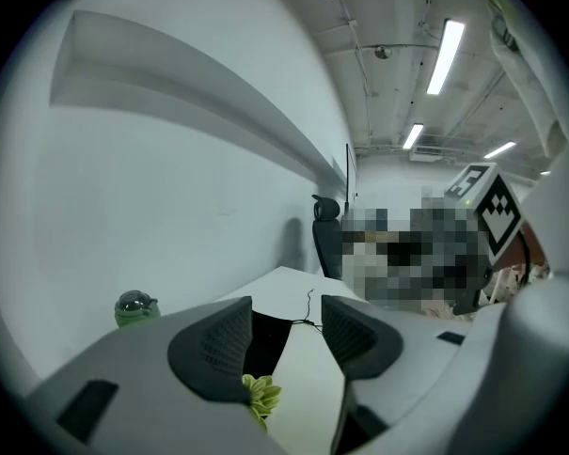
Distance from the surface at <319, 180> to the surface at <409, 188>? Straight line: 4.07 m.
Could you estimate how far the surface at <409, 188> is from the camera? Close to 3.43 m.
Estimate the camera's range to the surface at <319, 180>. It's 1.42 m away.
